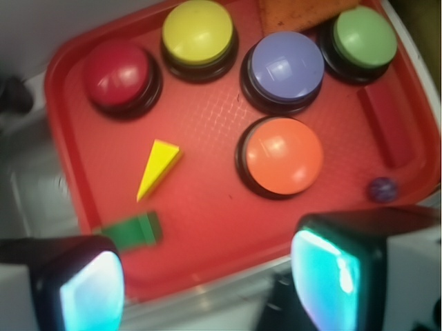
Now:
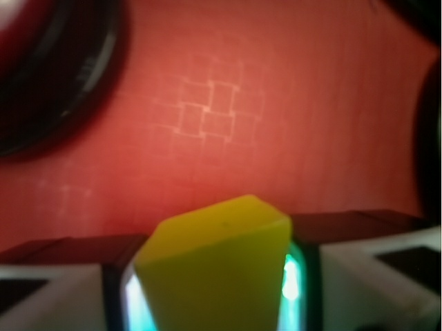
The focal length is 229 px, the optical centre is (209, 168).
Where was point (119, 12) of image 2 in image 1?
[158, 87]
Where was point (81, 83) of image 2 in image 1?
[143, 105]
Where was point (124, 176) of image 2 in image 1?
[147, 133]
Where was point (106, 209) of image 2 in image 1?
[140, 141]
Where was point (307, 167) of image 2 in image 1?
[199, 144]
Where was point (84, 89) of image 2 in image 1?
[144, 107]
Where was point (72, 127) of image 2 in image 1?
[137, 115]
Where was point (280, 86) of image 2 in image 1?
[198, 119]
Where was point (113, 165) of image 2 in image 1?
[145, 129]
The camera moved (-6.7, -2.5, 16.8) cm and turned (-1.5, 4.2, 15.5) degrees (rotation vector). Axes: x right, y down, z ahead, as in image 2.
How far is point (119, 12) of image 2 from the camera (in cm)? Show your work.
Same point in image 1: (158, 87)
Lens distortion: too large to triangulate
Depth by eye ≈ 6.6 cm
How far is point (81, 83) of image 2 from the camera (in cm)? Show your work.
Same point in image 1: (143, 105)
Lens distortion: too large to triangulate
Depth by eye ≈ 5.9 cm
